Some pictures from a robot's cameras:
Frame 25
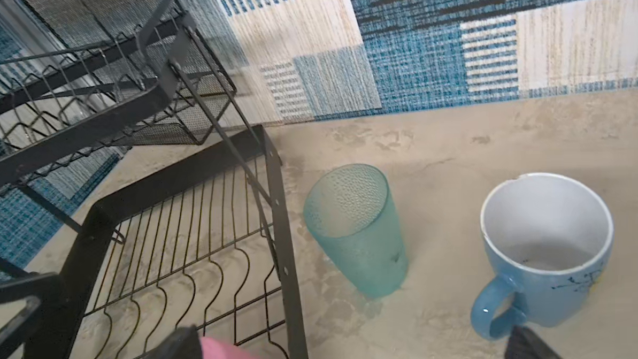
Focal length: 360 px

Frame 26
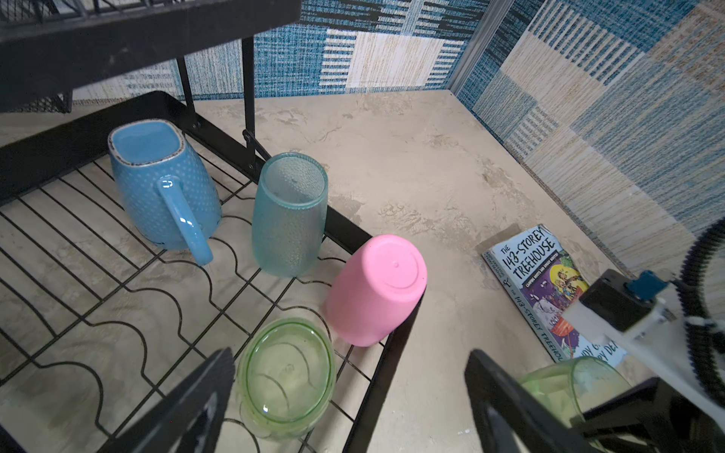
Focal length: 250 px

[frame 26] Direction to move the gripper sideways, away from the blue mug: right.
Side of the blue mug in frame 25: right.
